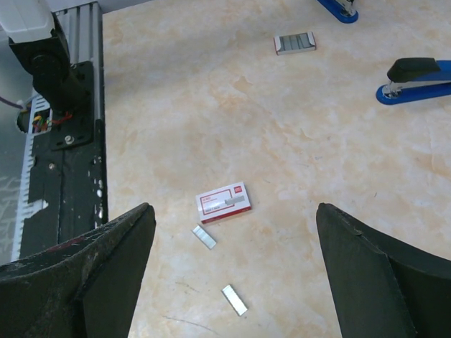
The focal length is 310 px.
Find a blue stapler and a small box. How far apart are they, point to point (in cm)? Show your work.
Blue stapler: pixel (423, 77), depth ≈ 43.4 cm
Small box: pixel (222, 202), depth ≈ 41.6 cm
Gap across the image ≈ 33.0 cm
Depth gap = 43.4 − 41.6 = 1.8 cm
Total distance = √(gap across the image² + depth gap²) = √(33.0² + 1.8²) = 33.0 cm
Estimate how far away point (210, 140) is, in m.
0.483
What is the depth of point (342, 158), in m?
0.439
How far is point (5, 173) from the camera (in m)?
0.491
